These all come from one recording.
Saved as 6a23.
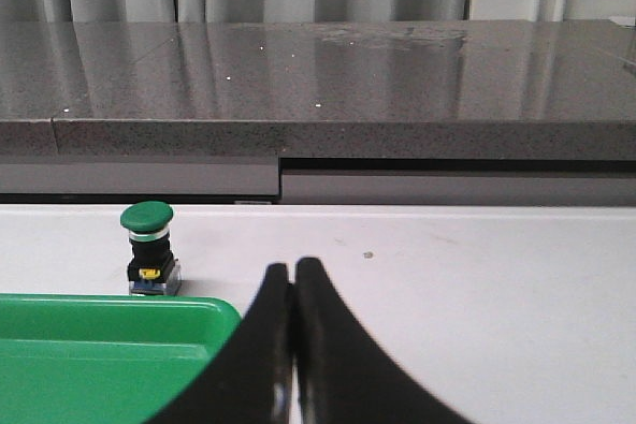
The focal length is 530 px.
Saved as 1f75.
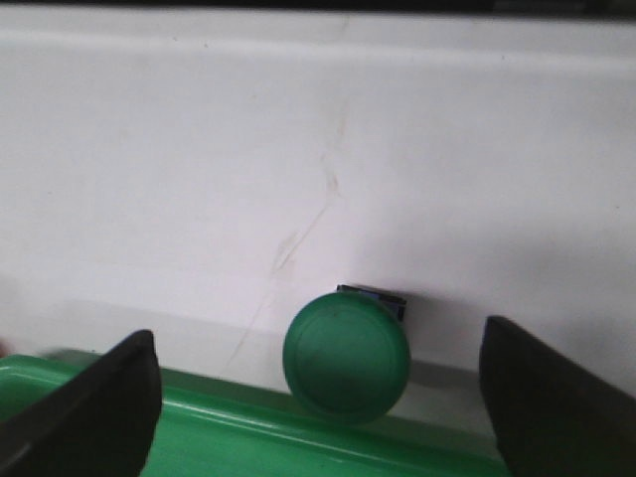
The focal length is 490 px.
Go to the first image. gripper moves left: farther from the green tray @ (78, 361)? no
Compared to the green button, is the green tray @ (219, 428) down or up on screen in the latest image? down
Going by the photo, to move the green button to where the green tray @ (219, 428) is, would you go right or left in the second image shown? left
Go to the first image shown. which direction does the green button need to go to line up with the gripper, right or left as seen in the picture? right
